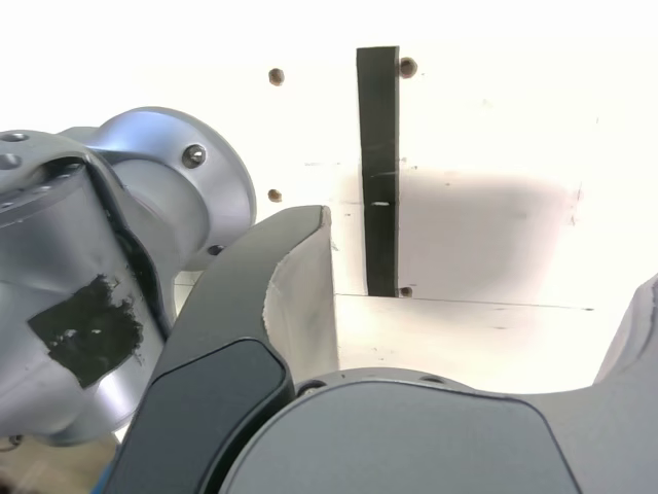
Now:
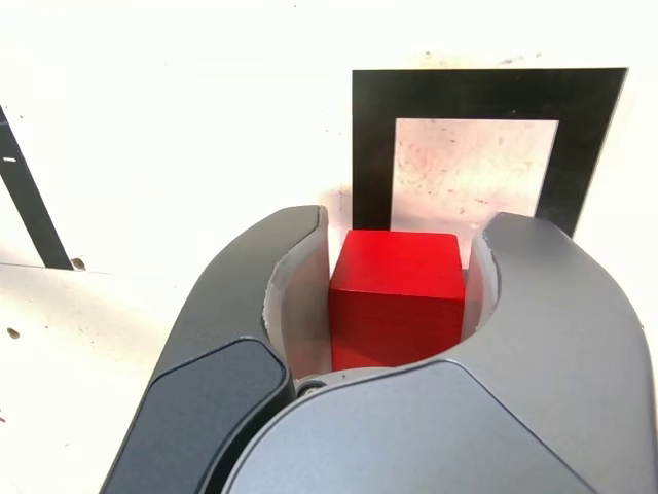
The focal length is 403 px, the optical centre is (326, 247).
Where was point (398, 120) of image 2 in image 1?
out of view
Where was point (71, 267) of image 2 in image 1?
[395, 295]
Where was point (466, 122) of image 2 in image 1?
out of view
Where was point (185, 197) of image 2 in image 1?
[556, 234]
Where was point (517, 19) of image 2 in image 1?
out of view
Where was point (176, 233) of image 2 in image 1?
[529, 264]
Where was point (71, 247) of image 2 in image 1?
[406, 278]
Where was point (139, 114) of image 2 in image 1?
[545, 165]
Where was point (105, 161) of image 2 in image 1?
[486, 204]
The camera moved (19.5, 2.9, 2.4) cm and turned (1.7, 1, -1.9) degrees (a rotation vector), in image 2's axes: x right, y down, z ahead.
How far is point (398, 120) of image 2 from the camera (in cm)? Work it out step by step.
Same point in image 1: out of view, so can't triangulate
Depth by eye ≈ 16.3 cm
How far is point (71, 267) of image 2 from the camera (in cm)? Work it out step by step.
Same point in image 1: (395, 295)
Lens distortion: small
With the camera's turn undone = (395, 295) rotated by (-1.7, -1, 1.9) degrees = (386, 309)
Disparity in x = 386 - 71 = 315 px
Pixels from centre = 386 - 326 = 60 px
Depth = (focal length * move right - pixels from centre * move ahead) / disparity = (403 * 19.5 - 60 * 2.4) / 315 = (7858.5 - 144) / 315 = 7714.5 / 315 = 24.5 cm
